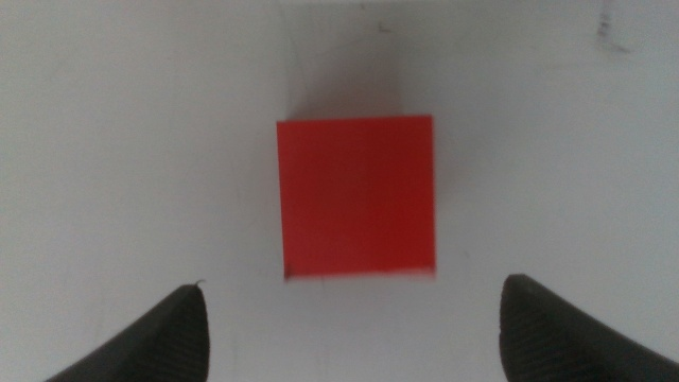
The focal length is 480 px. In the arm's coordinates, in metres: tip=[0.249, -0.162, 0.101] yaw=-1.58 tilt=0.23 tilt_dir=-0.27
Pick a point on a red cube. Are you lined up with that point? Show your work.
Red cube: at (354, 162)
Going straight down, the gripper lands at: (349, 266)
Gap right in the picture ≈ 0.003 m
Gap up in the picture ≈ 0.033 m
Picture right, in the arm's axes = (cos(yaw), sin(yaw)) = (cos(-1.58), sin(-1.58)) = (-0.009, -1.000)
Picture up, in the arm's axes = (-sin(yaw), cos(yaw)) = (1.000, -0.009)
Move = gap right × picture right + gap up × picture up = 0.003 × (-0.009, -1.000) + 0.033 × (1.000, -0.009) = (0.033, -0.003) m
New position = tip + move = (0.249, -0.162) + (0.033, -0.003) = (0.282, -0.165) m
Length of the move = √(0.033² + (-0.003)²) = 0.033 m
Lined up (within 0.02 m)? 0.033 ≥ 0.02, so no
